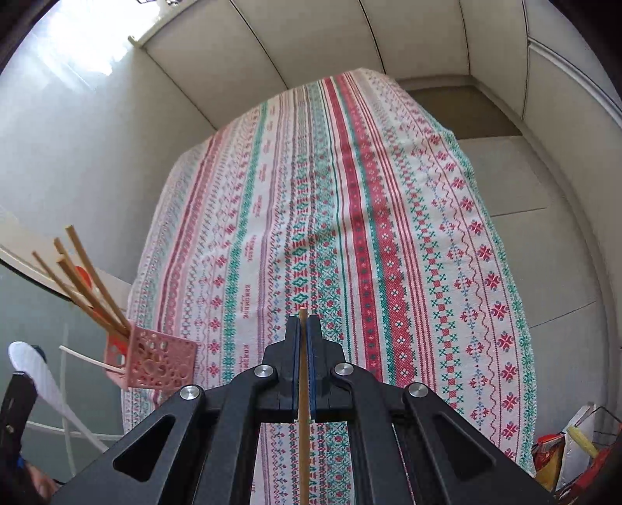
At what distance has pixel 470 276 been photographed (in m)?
0.180

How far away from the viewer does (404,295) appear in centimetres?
20.3

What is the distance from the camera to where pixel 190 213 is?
1.344 ft

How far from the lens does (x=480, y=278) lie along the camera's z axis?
17.5 cm

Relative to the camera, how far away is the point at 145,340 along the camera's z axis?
201 mm

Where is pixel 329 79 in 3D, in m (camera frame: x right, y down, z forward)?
(0.057, -0.412, 0.419)

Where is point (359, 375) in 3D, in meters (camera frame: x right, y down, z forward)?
(0.019, 0.039, 0.074)

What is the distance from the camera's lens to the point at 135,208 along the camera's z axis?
561 mm

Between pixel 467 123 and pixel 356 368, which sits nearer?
pixel 356 368

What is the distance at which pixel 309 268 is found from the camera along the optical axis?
254 mm

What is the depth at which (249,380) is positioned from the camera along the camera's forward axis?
7.3cm

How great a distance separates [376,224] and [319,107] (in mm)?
301

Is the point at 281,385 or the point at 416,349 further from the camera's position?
the point at 416,349

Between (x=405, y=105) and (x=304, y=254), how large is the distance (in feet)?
0.974

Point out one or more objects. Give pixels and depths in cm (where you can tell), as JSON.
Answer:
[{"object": "pink perforated utensil holder", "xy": [161, 365], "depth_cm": 21.4}, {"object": "desk", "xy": [388, 218], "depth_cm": 23.9}, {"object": "single wooden chopstick", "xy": [303, 396]}]

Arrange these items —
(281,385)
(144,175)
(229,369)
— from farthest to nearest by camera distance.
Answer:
1. (144,175)
2. (229,369)
3. (281,385)

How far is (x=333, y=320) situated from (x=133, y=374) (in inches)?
8.38

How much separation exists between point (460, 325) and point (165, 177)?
34.13 inches
